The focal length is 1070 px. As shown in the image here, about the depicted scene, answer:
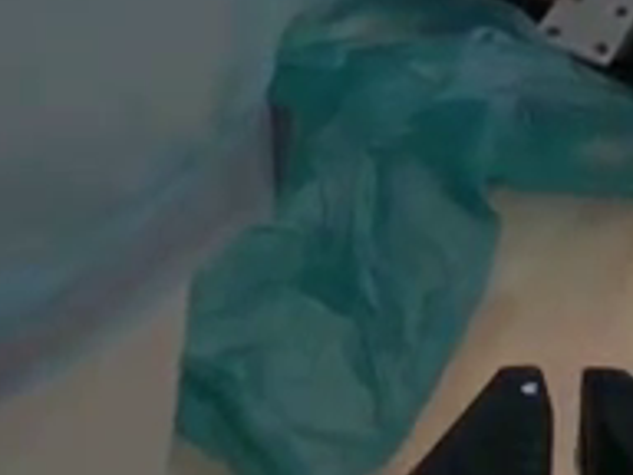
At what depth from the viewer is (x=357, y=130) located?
0.518m

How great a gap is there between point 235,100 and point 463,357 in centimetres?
25.0

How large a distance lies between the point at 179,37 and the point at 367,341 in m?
0.245

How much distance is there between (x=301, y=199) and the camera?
19.61 inches

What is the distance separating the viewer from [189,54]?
0.212 meters

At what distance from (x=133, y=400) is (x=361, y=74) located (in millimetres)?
276

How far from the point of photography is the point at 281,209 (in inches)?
19.38

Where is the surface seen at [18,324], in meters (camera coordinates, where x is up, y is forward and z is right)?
(-0.016, 0.207, -0.054)

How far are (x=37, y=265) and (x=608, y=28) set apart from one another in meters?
0.517

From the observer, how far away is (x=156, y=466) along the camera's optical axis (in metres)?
0.338

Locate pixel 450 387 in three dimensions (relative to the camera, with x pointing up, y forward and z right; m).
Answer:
(-0.063, 0.447, 0.057)

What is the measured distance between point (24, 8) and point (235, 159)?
8.8 cm

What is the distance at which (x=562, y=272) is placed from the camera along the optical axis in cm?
50.8

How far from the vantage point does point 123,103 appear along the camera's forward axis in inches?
7.98

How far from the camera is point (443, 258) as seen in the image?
0.472 m

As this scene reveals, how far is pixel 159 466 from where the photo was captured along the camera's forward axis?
1.119ft

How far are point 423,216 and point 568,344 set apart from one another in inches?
3.45

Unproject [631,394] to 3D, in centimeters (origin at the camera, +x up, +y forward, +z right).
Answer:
(-1.5, 9.7, 2.9)
